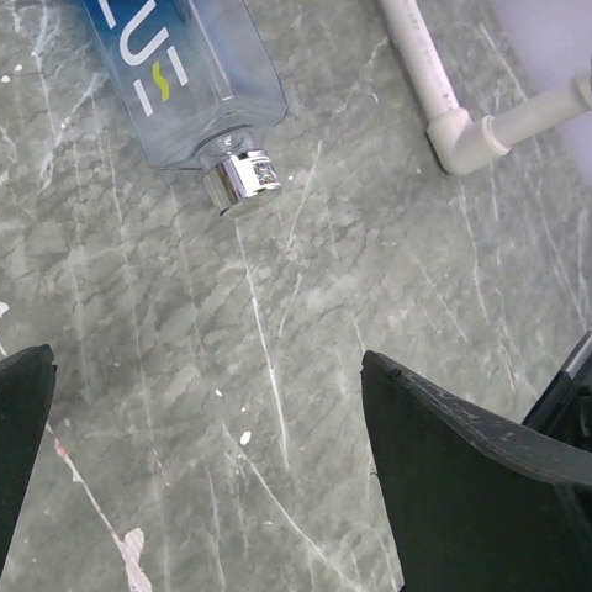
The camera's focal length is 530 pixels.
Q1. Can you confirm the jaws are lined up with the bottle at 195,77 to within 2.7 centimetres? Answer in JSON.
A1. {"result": true}

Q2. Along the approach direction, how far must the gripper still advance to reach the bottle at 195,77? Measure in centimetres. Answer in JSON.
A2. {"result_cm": 14}

